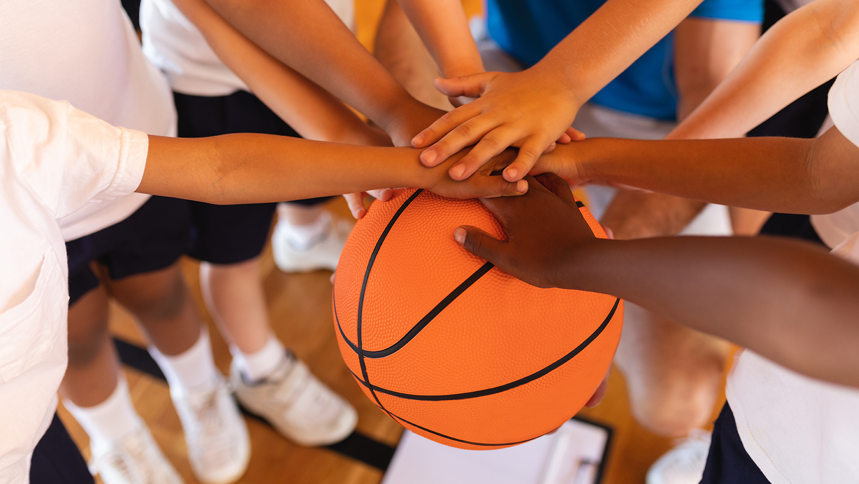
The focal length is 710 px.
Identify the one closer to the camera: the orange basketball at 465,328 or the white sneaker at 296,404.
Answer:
the orange basketball
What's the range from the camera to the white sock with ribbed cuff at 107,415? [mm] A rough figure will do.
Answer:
913 mm
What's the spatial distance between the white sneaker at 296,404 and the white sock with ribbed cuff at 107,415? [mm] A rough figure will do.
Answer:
246 mm
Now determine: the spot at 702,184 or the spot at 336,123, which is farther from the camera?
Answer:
the spot at 336,123
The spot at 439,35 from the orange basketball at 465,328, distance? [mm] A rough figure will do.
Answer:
337 mm
